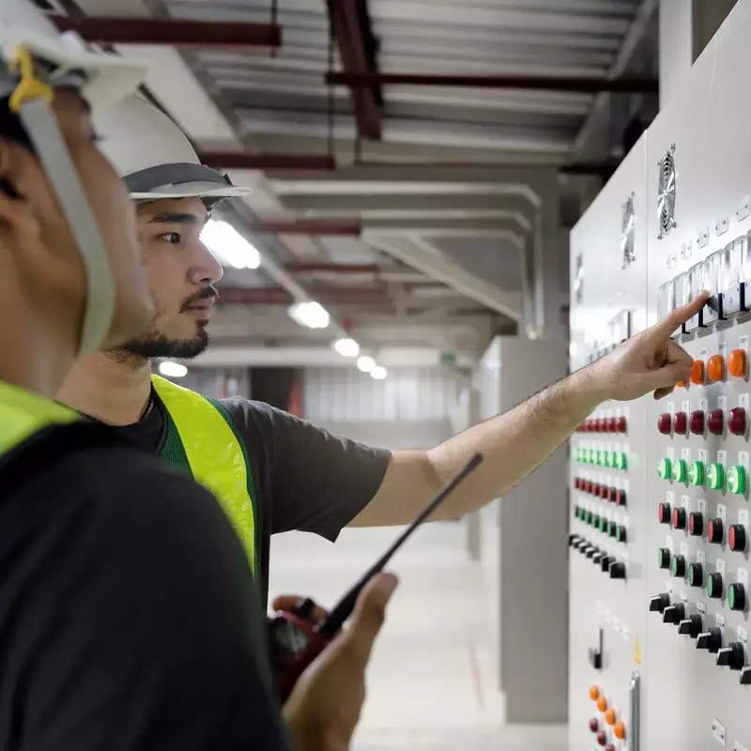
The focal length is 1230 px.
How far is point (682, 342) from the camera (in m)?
1.756
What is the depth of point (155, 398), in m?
1.840
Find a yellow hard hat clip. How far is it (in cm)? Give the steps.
Position in the image: (26, 81)
Edges: (20, 45), (29, 99)
Apparent size = sqrt((29 - 20)^2 + (99 - 45)^2) = 55 px
Actual size: about 4.9 cm
Distance from the camera = focal length * actual size / apparent size = 1230 * 4.9 / 55 = 109.6 cm
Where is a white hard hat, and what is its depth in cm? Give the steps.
Position in the image: (158, 156)
Edges: (101, 114), (220, 199)
Apparent size = sqrt((220 - 101)^2 + (199 - 114)^2) = 146 px
Actual size: about 20.0 cm
Distance from the camera = focal length * actual size / apparent size = 1230 * 20.0 / 146 = 168.5 cm
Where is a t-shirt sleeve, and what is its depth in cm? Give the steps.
Position in the image: (309, 468)
Edges: (222, 401), (361, 510)
Apparent size = sqrt((361 - 222)^2 + (510 - 401)^2) = 177 px
Actual size: about 28.0 cm
Distance from the camera = focal length * actual size / apparent size = 1230 * 28.0 / 177 = 194.6 cm
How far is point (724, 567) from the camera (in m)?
1.581
